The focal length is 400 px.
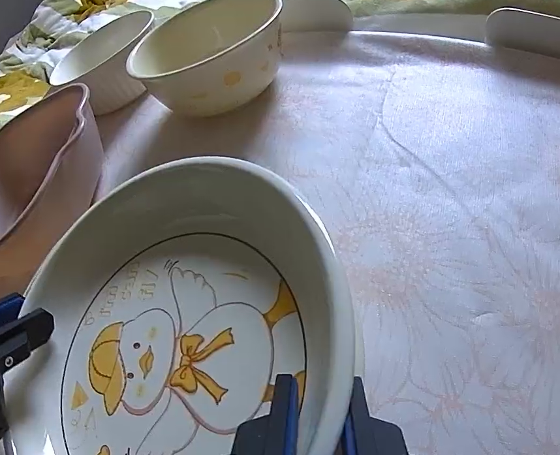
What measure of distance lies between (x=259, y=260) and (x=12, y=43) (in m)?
1.25

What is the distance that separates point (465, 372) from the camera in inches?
5.71

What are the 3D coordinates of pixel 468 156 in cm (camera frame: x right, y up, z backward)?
(10.4, 4.2, -20.5)

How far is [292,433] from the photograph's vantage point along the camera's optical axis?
8.6 cm

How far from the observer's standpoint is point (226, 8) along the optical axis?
11.14 inches

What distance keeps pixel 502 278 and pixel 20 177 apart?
0.37 meters

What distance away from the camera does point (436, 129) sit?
0.728 ft

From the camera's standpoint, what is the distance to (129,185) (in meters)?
0.19

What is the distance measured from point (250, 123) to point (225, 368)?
6.83 inches

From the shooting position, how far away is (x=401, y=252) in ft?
0.61

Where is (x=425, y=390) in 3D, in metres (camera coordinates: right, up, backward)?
(0.059, -0.065, -0.146)

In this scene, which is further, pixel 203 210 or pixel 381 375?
pixel 203 210

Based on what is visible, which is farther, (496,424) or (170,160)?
(170,160)

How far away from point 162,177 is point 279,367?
0.10 meters

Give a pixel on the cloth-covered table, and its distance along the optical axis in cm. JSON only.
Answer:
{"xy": [510, 235], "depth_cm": 17.3}

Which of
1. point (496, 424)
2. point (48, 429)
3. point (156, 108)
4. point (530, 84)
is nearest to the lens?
point (496, 424)

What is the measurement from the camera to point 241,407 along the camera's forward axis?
13.8 cm

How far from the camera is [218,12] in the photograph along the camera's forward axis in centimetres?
28.5
